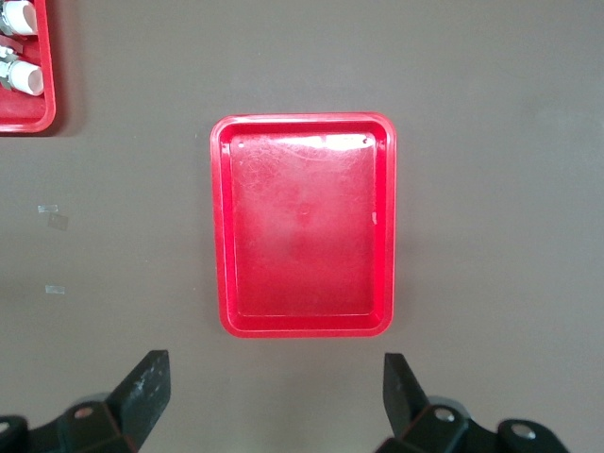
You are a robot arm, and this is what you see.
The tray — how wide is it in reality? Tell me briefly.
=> Something like 10.5 inches.
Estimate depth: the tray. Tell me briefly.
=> I'd estimate 22.2 inches.
